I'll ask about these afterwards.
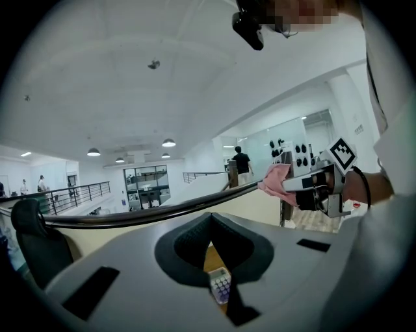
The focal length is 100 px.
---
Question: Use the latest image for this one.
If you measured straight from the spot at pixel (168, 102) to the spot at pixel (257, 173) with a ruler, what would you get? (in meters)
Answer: 4.34

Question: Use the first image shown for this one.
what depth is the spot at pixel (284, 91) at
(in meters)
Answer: 1.05

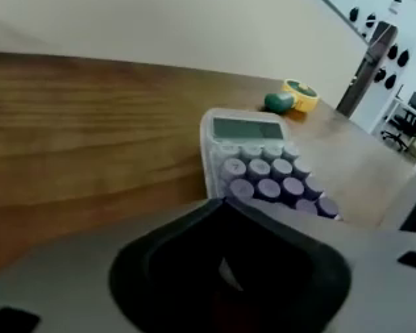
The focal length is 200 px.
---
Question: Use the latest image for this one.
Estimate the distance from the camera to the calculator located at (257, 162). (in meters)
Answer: 0.16

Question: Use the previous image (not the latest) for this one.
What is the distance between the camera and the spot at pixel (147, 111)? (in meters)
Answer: 2.99

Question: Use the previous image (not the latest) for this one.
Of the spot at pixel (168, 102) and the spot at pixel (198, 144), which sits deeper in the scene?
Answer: spot at pixel (198, 144)

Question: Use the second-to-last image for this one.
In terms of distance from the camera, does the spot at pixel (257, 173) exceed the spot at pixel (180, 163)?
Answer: No.

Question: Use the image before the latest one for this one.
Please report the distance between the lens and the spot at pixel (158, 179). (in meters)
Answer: 5.60

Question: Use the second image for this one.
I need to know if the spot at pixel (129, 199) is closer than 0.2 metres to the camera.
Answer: Yes.

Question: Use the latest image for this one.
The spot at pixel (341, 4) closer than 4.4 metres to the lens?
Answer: Yes.

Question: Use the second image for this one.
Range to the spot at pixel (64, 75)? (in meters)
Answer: 0.19

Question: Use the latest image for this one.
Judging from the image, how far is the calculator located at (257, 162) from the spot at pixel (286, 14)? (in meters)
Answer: 0.41

